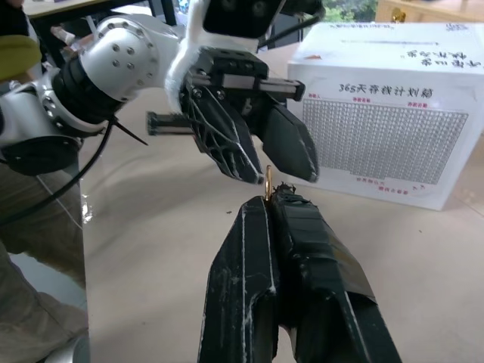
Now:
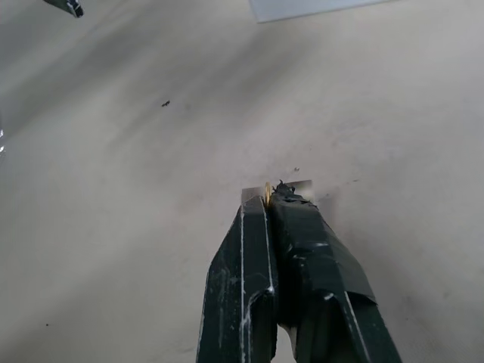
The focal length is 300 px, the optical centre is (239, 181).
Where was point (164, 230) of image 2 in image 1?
hidden
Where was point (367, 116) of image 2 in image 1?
hidden
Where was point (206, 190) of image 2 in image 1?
hidden
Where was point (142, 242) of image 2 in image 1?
hidden
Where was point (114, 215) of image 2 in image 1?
[199, 267]
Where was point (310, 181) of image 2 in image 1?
hidden
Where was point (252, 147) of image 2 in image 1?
hidden
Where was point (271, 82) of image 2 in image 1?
hidden
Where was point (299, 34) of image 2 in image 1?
[313, 197]
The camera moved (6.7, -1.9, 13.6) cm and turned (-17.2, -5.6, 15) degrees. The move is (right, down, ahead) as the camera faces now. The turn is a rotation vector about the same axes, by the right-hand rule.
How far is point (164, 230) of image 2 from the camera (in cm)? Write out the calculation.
Match in image 1: hidden, so can't triangulate
Depth: about 14.0 cm
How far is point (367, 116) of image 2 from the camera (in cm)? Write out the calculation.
Match in image 1: hidden, so can't triangulate
Depth: about 13.1 cm
